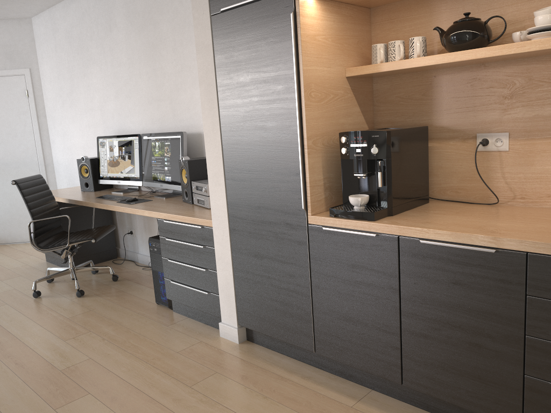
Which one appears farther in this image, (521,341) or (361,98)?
(361,98)

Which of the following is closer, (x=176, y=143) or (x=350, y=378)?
(x=350, y=378)

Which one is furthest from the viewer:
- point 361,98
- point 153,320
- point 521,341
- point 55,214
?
point 55,214

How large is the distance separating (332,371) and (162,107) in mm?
2659

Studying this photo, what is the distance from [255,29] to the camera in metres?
2.37

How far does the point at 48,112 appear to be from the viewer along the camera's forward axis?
5.74 meters

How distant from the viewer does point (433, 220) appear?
6.72 ft

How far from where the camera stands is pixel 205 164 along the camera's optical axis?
355cm

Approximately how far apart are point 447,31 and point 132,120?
3.16 metres

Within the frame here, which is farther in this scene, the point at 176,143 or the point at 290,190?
the point at 176,143

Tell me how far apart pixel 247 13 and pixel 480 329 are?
1799 millimetres

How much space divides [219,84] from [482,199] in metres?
1.50

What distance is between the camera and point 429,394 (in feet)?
6.71

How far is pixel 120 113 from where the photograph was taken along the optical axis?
15.0 feet

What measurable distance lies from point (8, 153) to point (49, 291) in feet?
8.51

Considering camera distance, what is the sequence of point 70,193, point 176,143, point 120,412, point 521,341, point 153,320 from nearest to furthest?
point 521,341 → point 120,412 → point 153,320 → point 176,143 → point 70,193

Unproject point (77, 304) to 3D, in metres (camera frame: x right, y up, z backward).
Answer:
(-1.56, -0.77, -3.77)

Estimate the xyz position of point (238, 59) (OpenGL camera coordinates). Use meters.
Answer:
(-0.19, 0.77, -2.49)

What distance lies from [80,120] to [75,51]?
2.34ft

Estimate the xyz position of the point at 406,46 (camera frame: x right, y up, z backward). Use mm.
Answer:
(677, 827, -2464)

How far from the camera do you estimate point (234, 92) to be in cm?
255

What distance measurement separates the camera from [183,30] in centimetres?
370

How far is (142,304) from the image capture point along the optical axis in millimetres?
3674
